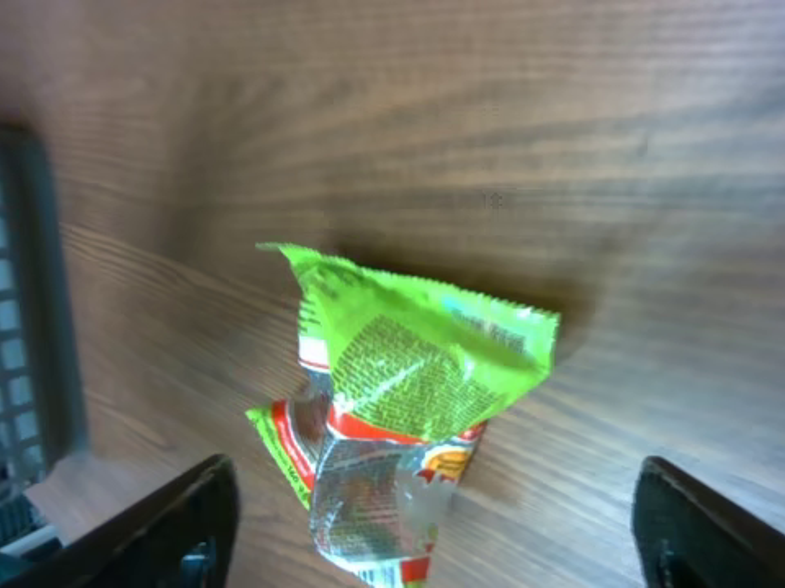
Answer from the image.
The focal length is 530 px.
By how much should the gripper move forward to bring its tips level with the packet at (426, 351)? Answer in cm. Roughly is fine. approximately 10 cm
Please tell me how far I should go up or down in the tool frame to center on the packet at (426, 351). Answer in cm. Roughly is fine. 3 cm down
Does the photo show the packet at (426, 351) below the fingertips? no
